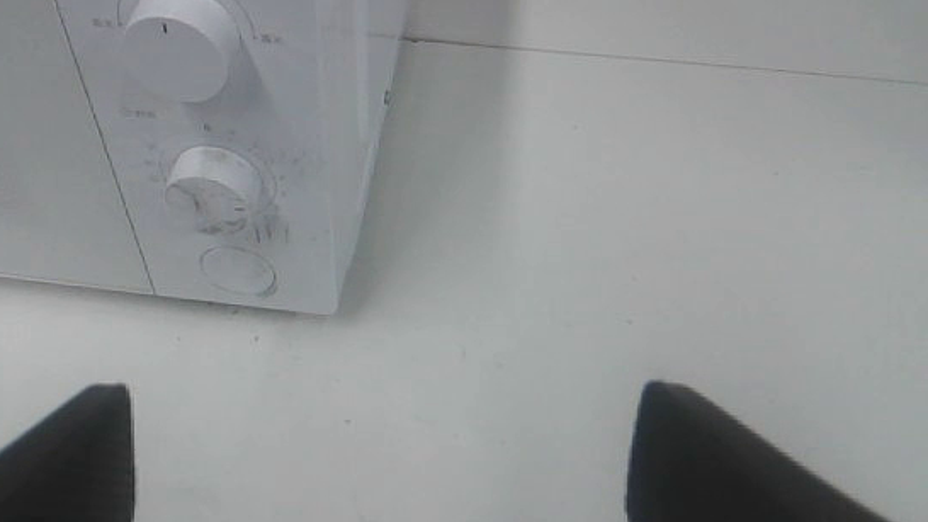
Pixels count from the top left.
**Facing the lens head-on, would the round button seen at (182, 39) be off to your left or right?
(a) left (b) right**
(b) right

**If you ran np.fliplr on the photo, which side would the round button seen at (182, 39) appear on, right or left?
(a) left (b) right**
(b) right

